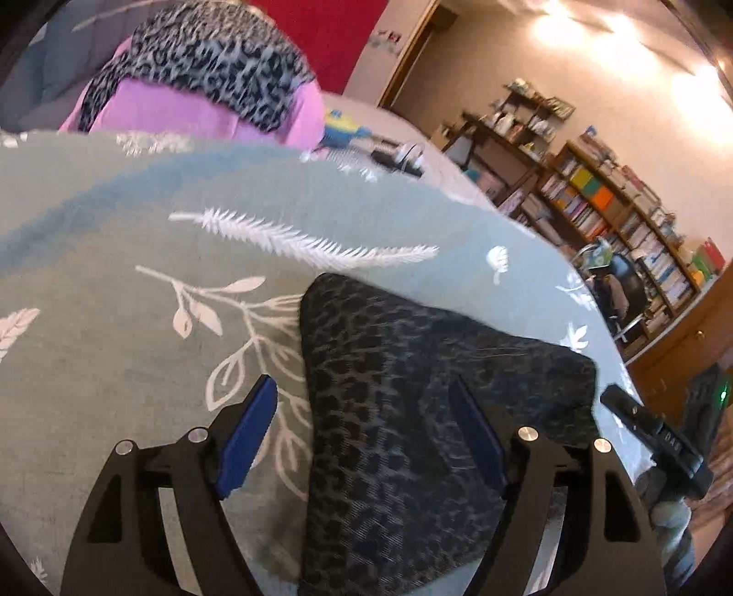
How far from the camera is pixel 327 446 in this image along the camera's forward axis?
0.133m

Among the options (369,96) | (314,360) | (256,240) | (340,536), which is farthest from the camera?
(369,96)

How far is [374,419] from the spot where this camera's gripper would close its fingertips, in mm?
29

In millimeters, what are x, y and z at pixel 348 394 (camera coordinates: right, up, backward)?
(-7, -49, -146)

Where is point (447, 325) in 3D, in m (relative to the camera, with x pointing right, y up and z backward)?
(0.068, -0.018, -0.216)

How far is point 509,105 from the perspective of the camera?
228.1 cm

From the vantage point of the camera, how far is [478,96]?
274.4 cm

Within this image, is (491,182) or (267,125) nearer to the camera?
(267,125)

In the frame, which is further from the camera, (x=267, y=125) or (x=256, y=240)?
(x=267, y=125)

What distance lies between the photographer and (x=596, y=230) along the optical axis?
1.587 m

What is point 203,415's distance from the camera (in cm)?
14.9

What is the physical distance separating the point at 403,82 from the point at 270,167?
20.001 feet

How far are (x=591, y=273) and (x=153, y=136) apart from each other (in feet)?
6.404

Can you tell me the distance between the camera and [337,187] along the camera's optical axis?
35.0 cm

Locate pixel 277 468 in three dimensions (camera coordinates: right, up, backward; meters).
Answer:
(-0.053, -0.104, -0.149)

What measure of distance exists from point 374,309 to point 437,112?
455.4cm

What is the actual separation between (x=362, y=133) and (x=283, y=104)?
1.787 feet

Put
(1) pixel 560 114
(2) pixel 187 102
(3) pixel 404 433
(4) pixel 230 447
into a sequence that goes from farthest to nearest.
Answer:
(1) pixel 560 114 → (2) pixel 187 102 → (3) pixel 404 433 → (4) pixel 230 447

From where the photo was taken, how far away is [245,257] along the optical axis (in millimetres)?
241

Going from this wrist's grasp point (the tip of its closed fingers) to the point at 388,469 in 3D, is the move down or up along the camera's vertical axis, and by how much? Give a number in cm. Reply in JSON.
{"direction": "down", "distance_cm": 5.1}

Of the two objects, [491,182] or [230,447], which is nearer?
[230,447]

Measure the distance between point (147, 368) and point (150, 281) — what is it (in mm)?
76

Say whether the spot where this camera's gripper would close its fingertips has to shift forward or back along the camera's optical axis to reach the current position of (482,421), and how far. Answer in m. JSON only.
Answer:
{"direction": "back", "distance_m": 0.050}

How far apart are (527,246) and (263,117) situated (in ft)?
2.252

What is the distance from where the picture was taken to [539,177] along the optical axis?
6.544 ft

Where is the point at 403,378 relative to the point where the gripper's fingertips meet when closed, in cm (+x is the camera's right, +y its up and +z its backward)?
(2.5, -1.1, -3.6)

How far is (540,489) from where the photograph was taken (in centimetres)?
4.7
